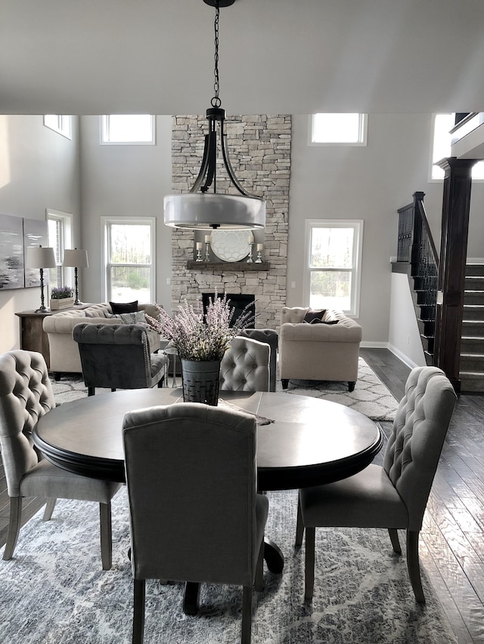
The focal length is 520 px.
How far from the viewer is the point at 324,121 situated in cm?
878

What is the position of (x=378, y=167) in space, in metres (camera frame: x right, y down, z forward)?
(2.28, -2.59, 8.72)

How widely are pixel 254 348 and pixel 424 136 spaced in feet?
22.8

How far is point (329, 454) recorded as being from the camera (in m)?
1.97

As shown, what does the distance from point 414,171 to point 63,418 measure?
787 cm

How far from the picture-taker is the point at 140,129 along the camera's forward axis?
9.05 meters

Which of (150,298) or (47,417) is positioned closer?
(47,417)

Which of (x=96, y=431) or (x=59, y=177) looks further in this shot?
(x=59, y=177)

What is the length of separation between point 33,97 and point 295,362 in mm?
3671

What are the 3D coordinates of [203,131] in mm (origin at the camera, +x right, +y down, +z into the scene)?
(-643, -3144, 8625)

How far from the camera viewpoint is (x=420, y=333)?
6.64 metres

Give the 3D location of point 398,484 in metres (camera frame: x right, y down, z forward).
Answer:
(0.67, 0.70, 2.24)

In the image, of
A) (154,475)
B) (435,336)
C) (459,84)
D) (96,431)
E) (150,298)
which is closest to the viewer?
(154,475)

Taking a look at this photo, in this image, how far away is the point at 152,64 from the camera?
3.60 m

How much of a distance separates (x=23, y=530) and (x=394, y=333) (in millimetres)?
6954

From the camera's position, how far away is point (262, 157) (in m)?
8.77

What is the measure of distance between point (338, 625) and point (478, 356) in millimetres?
4679

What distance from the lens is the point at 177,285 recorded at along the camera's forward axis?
9156 mm

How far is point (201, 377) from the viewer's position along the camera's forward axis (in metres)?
2.36

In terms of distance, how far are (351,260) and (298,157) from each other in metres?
1.97

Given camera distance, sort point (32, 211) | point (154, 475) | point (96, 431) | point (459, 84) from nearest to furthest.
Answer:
point (154, 475), point (96, 431), point (459, 84), point (32, 211)

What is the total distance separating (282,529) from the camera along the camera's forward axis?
2852 millimetres

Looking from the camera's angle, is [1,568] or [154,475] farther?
[1,568]
